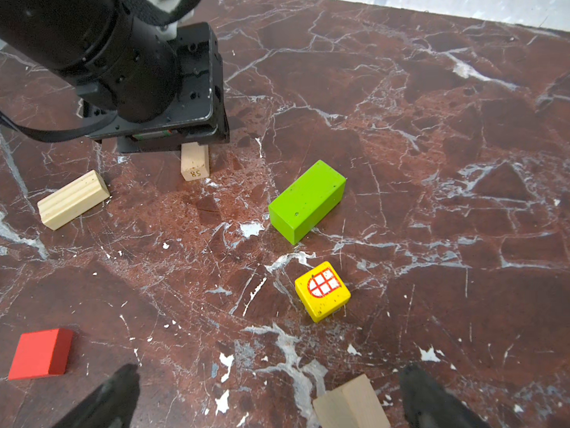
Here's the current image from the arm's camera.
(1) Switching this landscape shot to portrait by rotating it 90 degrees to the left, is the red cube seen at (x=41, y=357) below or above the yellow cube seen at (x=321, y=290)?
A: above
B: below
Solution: B
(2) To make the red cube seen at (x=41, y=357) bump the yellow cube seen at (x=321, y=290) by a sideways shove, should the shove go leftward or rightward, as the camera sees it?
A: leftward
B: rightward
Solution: B
